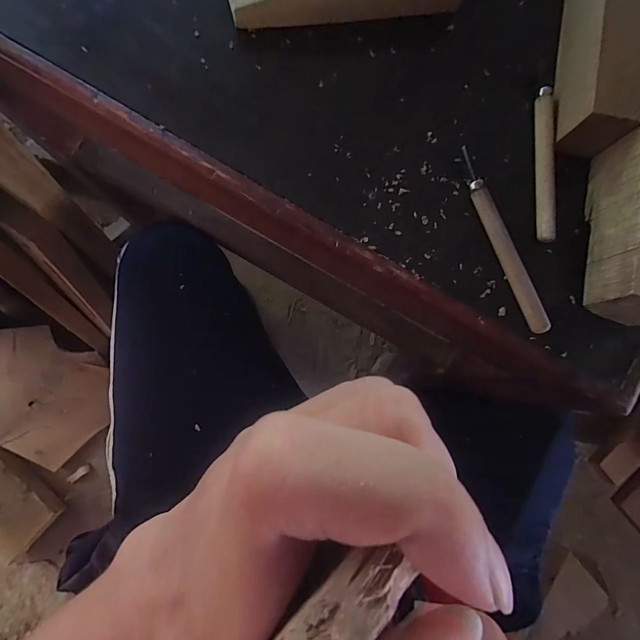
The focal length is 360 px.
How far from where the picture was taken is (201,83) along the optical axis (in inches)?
9.60

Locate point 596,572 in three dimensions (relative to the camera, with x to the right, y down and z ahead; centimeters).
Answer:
(70.9, 64.8, 92.6)

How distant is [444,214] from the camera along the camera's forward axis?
0.24 meters

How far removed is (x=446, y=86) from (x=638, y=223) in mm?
151

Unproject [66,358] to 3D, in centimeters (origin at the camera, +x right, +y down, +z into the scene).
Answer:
(-58.3, 8.9, 83.0)

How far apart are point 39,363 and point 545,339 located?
96.9 cm

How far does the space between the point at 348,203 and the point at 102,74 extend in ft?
0.61

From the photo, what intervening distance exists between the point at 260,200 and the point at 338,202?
0.171ft

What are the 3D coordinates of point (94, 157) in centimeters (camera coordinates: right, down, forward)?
(-27.9, -20.1, 44.5)

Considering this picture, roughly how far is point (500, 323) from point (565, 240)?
76 millimetres

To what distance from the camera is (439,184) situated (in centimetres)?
24.7

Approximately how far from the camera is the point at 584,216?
24.9 centimetres

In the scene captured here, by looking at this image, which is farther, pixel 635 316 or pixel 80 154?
pixel 80 154

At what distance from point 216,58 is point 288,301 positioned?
0.70 metres

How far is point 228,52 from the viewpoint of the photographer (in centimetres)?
24.6

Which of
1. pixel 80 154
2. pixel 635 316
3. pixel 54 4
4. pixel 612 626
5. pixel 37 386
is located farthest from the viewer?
pixel 612 626

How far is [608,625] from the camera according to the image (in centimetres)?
91.8

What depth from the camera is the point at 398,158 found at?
247mm

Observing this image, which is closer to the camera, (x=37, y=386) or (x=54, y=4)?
(x=54, y=4)

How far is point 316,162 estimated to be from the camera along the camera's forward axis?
0.24 meters

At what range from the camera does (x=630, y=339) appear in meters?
0.24

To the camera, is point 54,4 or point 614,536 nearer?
point 54,4

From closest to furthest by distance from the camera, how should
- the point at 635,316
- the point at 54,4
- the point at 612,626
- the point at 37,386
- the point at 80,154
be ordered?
the point at 635,316 < the point at 54,4 < the point at 80,154 < the point at 37,386 < the point at 612,626
